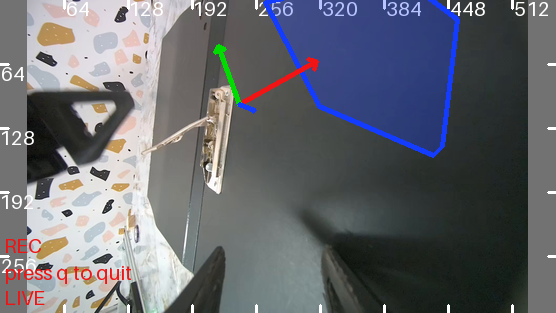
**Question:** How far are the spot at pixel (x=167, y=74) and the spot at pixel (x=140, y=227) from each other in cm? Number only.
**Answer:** 34.4

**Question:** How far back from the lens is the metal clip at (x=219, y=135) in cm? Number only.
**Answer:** 17.6

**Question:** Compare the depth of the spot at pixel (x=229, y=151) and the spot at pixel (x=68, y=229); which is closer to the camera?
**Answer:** spot at pixel (x=229, y=151)

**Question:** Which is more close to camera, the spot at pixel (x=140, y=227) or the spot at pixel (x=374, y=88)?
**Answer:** spot at pixel (x=374, y=88)

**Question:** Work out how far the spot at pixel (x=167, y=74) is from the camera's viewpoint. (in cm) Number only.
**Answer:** 31.1

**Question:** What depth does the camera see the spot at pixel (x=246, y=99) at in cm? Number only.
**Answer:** 15.1

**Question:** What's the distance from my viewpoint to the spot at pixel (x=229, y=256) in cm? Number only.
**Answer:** 16.0

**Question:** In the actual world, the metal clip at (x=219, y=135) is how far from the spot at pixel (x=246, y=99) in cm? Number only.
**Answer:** 4.8

